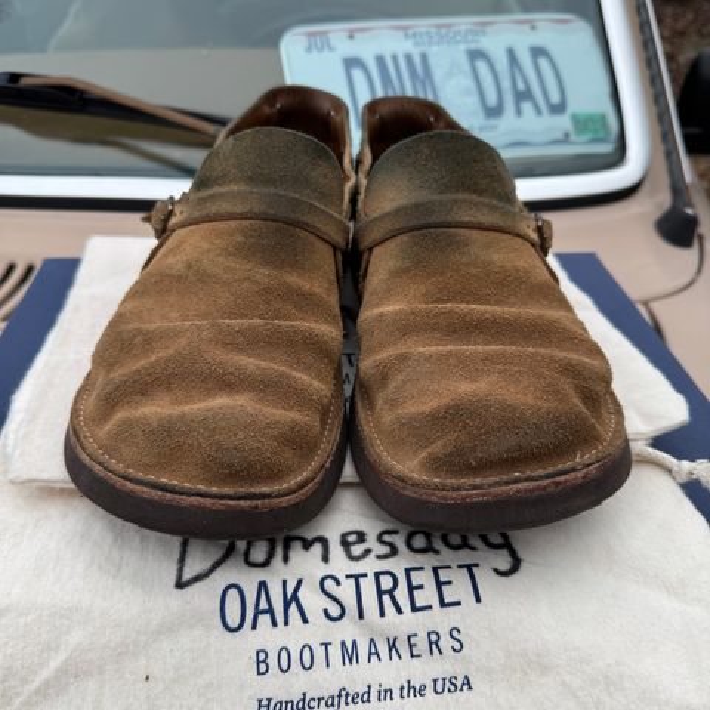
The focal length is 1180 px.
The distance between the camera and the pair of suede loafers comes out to twenty-three inches.
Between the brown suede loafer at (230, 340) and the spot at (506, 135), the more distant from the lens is the spot at (506, 135).
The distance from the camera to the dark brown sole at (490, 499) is twenty inches.
